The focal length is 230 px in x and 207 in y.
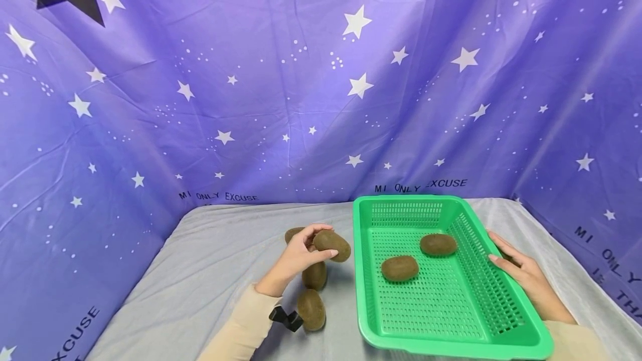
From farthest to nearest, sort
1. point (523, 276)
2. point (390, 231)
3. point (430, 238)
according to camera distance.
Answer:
1. point (390, 231)
2. point (430, 238)
3. point (523, 276)

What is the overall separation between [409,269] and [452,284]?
100mm

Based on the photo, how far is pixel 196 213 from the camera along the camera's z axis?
2.459ft

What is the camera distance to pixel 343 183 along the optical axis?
0.662 m

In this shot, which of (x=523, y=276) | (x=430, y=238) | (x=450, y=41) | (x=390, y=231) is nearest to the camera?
(x=523, y=276)

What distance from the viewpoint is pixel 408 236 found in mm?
598

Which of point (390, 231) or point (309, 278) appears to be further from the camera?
point (390, 231)

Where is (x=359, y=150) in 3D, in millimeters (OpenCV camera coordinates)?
(104, -84, 586)

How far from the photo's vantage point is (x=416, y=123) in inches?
22.21

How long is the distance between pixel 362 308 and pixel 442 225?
0.338m

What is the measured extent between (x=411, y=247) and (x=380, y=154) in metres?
0.272

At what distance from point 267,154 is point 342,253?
0.354 metres

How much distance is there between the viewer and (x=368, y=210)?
60.2 cm

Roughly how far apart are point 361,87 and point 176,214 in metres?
0.696

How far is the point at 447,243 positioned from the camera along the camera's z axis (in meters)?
0.529

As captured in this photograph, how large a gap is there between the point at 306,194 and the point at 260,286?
34.7 cm

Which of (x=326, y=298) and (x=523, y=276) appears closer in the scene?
(x=523, y=276)

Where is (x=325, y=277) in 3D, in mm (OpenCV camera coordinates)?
(16, 237, 518)

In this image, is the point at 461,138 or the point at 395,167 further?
the point at 395,167

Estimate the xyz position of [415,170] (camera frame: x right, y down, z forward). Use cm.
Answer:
(26.1, -3.1, 62.3)

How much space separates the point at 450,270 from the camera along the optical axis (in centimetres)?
51.4

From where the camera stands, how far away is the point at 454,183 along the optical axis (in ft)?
2.170

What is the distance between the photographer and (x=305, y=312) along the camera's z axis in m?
0.435
